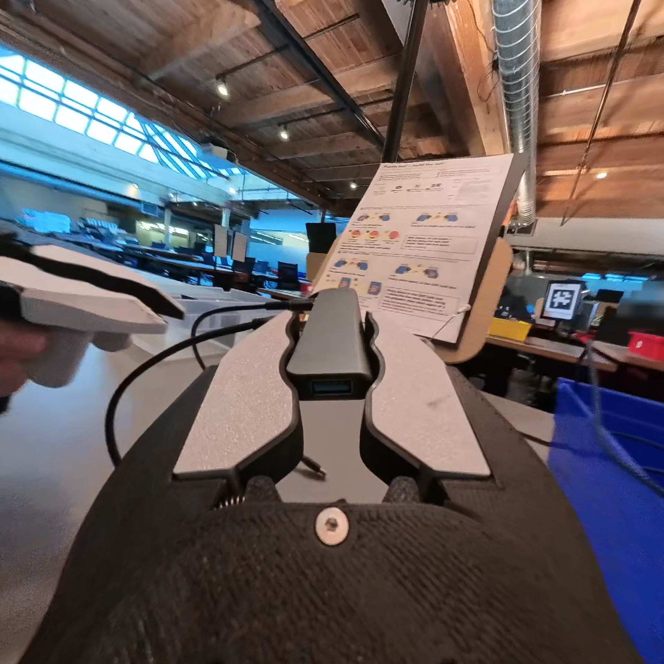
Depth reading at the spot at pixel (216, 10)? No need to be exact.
~10 feet.
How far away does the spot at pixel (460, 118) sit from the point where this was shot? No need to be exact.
~10 feet.
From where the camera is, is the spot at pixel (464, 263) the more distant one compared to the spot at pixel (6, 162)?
No.
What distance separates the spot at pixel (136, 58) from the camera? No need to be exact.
~13 feet.
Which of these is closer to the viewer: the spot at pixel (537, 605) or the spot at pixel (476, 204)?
The spot at pixel (537, 605).
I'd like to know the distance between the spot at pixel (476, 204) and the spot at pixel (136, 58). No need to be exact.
~19 feet.
